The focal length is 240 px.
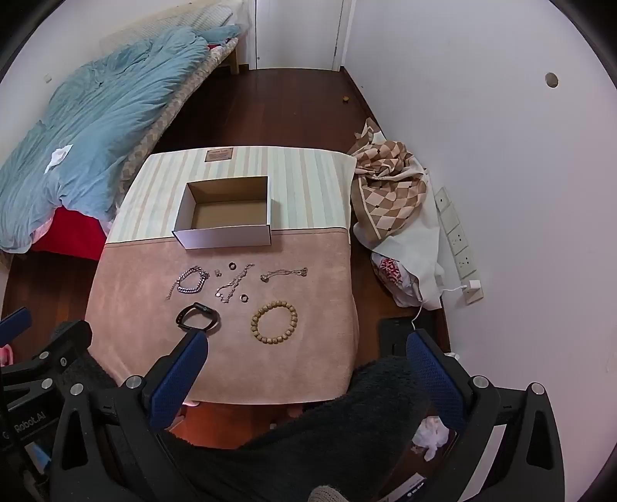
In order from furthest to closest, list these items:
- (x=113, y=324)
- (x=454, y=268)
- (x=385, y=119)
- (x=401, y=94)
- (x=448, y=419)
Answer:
(x=385, y=119) → (x=401, y=94) → (x=454, y=268) → (x=113, y=324) → (x=448, y=419)

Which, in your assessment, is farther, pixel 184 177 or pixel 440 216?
pixel 440 216

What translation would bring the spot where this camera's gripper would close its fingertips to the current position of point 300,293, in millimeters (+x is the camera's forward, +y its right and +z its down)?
(290, -13, 19)

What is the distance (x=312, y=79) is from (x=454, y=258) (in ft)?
6.556

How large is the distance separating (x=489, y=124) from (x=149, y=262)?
3.199 feet

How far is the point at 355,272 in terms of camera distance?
3.063ft

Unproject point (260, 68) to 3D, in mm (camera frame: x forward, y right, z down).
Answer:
(1811, -474, -1990)

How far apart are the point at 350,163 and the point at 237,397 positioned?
2.013 ft

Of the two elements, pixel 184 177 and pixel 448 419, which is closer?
pixel 448 419

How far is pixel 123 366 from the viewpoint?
0.320 m

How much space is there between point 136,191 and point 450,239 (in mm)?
1021

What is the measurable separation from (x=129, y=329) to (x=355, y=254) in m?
0.838

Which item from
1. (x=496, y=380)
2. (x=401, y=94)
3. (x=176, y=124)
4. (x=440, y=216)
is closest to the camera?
(x=496, y=380)

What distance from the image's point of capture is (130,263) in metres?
0.411

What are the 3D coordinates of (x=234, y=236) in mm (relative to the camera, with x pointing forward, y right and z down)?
(412, -130, -47)

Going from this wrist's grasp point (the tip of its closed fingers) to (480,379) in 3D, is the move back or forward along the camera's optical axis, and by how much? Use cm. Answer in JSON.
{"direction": "back", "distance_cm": 6.8}

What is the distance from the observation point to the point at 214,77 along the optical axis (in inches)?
67.33

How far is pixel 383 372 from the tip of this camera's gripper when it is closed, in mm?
291

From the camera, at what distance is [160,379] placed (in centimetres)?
6.5

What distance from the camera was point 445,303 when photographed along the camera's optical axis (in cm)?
79.4

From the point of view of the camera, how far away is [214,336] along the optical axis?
0.372 metres

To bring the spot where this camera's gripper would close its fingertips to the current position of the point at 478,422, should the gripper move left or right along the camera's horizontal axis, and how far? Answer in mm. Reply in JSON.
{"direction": "right", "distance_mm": 49}

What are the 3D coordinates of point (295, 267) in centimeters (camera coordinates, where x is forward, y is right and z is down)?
(44.0, -2.2, 0.9)

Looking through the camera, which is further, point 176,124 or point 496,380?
point 176,124

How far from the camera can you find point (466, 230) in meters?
0.669

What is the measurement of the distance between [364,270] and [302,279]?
0.560 meters

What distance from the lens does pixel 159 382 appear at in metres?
0.064
